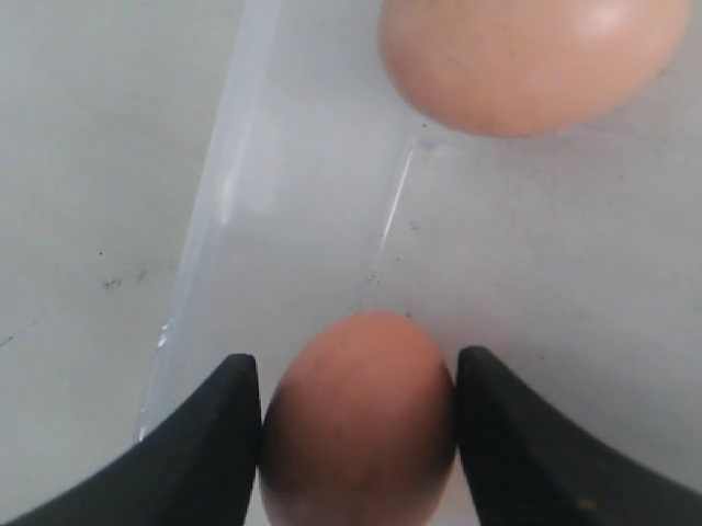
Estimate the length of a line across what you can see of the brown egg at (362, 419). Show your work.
Actual span ≈ 3.7 cm
Endpoints: (265, 419), (451, 419)
Span in pixels = 451 - 265 = 186 px
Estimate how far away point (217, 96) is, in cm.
21.4
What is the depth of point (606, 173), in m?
0.121
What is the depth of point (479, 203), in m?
0.139
